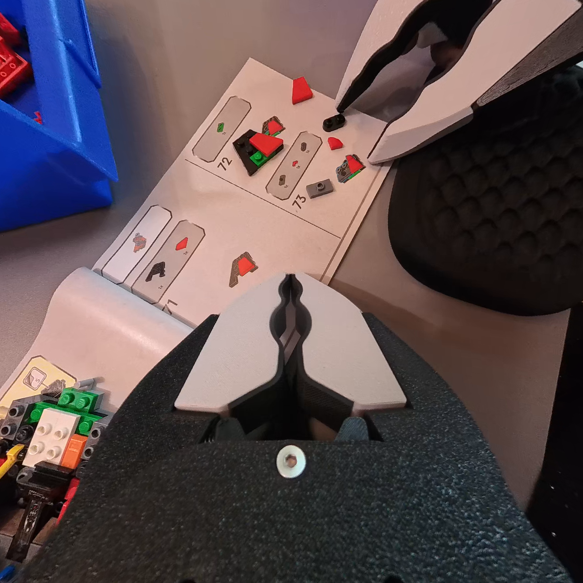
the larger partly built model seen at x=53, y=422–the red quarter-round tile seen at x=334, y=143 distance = 8.6in.
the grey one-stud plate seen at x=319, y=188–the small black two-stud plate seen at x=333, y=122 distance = 2.1in.
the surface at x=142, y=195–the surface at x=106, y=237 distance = 1.4in.
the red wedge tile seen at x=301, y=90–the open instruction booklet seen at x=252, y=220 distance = 4.0in.
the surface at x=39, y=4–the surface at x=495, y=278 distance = 10.6in.
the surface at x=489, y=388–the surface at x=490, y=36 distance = 6.8in.
